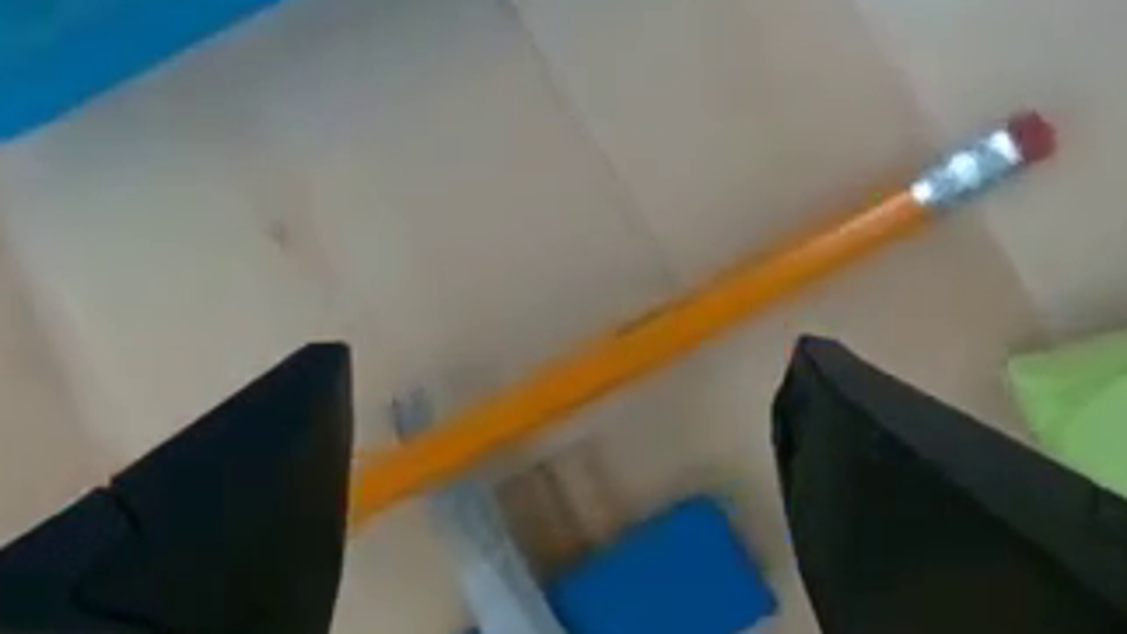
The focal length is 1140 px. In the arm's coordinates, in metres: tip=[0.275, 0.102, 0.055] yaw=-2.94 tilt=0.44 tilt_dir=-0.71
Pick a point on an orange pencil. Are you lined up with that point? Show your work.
Orange pencil: at (691, 324)
Going straight down, the gripper lands at: (640, 320)
Gap right in the image: about 0.007 m
Gap up in the image: about 0.000 m
Image right, in the arm's axes = (cos(yaw), sin(yaw)) = (cos(-2.94), sin(-2.94)) = (-0.980, -0.200)
Image up, in the arm's axes = (-sin(yaw), cos(yaw)) = (0.200, -0.980)
Move = gap right * image right + gap up * image up = 0.007 * (-0.980, -0.200) + 0.000 * (0.200, -0.980) = (-0.007, -0.001) m
Goal = tip + move = (0.275, 0.102) + (-0.007, -0.001) = (0.268, 0.101) m
Length of the move = sqrt((-0.007)^2 + (-0.001)^2) = 0.007 m
Lined up (within 0.02 m)? 0.007 < 0.02, so yes
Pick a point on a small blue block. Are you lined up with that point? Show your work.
Small blue block: at (631, 607)
Going straight down, the gripper lands at: (640, 320)
Gap right in the image: about -0.001 m
Gap up in the image: about -0.043 m
Image right, in the arm's axes = (cos(yaw), sin(yaw)) = (cos(-2.94), sin(-2.94)) = (-0.980, -0.200)
Image up, in the arm's axes = (-sin(yaw), cos(yaw)) = (0.200, -0.980)
Move = gap right * image right + gap up * image up = -0.001 * (-0.980, -0.200) + (-0.043) * (0.200, -0.980) = (-0.008, 0.042) m
Goal = tip + move = (0.275, 0.102) + (-0.008, 0.042) = (0.267, 0.144) m
Length of the move = sqrt((-0.008)^2 + 0.042^2) = 0.043 m
Lined up (within 0.02 m)? 0.043 >= 0.02, so no
